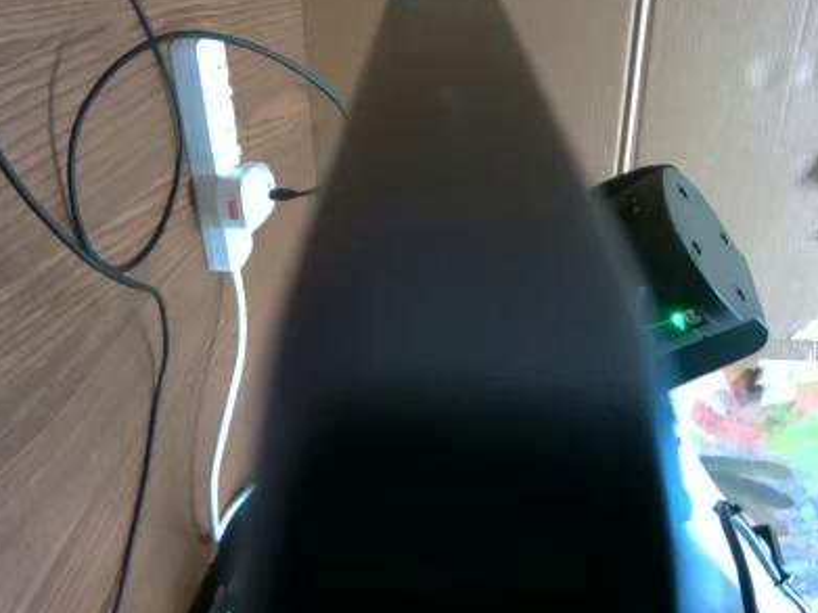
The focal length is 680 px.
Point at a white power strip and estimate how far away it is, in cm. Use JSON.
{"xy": [233, 185], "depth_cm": 57.0}
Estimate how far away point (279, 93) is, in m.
0.806
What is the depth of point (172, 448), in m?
0.554
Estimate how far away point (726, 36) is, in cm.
83.4
